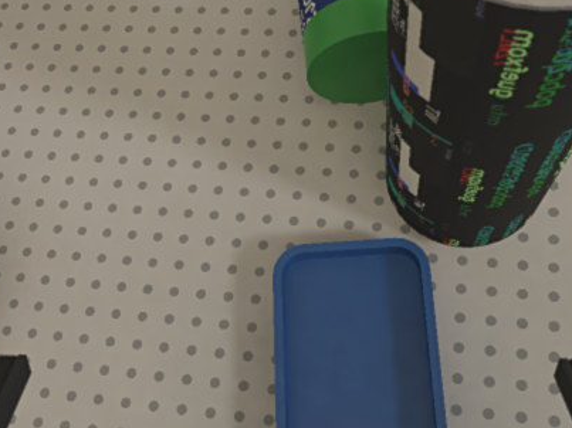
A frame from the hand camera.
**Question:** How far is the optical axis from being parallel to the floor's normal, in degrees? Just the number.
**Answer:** 22

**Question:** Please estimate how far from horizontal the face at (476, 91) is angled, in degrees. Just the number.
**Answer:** 90

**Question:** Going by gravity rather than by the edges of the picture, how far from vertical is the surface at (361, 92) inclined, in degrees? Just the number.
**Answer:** 0

